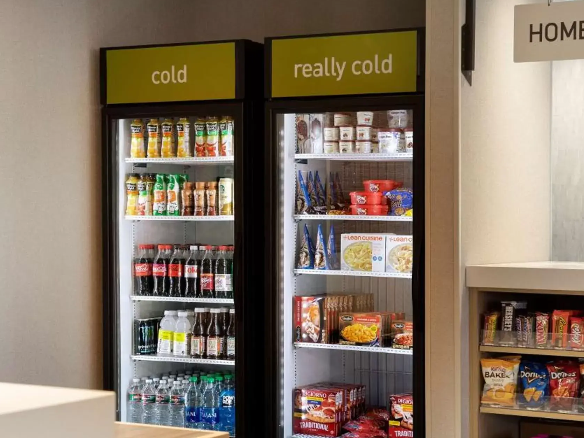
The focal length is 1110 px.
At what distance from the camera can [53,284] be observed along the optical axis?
5272 mm

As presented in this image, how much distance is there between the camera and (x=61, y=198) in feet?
17.5

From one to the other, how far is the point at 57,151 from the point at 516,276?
2242 millimetres

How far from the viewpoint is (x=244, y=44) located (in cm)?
523

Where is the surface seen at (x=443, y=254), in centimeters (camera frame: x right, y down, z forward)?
(64, 15, 469)

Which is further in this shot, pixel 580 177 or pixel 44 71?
pixel 580 177

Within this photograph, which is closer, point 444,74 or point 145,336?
point 444,74

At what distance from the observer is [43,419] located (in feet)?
6.15

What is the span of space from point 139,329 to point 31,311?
2.12 feet

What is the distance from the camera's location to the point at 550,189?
5.67 metres

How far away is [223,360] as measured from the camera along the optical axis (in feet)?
17.6

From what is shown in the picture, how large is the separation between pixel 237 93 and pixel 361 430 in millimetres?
1695

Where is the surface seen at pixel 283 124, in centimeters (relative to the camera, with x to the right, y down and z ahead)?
(-4, -44, 522)

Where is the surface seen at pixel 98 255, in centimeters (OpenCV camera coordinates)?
(-98, 19, 556)

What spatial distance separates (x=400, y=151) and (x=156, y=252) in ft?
4.56

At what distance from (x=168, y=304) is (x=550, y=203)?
7.15 ft

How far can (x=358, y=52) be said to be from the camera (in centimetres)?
498

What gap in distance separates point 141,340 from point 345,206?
1250mm

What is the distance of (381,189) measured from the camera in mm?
5166

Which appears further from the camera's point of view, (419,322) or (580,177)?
(580,177)

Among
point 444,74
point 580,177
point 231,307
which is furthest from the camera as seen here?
point 580,177

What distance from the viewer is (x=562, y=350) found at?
4563 mm

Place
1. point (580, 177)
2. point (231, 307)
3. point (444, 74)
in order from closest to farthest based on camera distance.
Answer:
point (444, 74) < point (231, 307) < point (580, 177)
